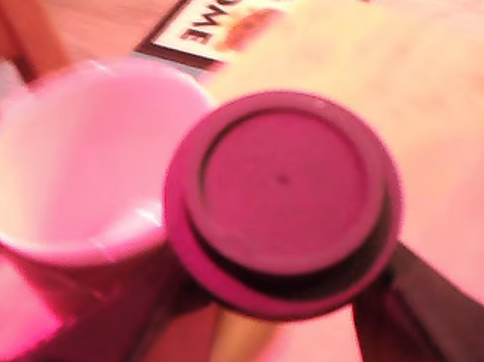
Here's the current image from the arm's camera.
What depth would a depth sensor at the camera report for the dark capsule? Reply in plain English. In camera coordinates, the dark capsule has a depth of 96 millimetres.
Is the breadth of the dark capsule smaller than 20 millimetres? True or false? false
